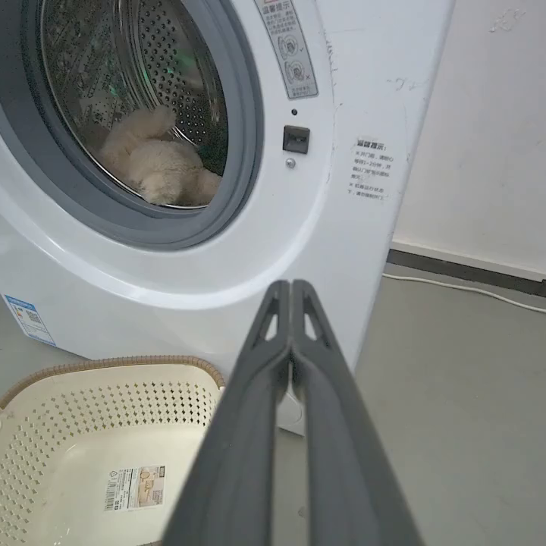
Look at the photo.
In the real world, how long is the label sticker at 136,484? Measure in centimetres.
9

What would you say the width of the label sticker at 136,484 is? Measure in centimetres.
6

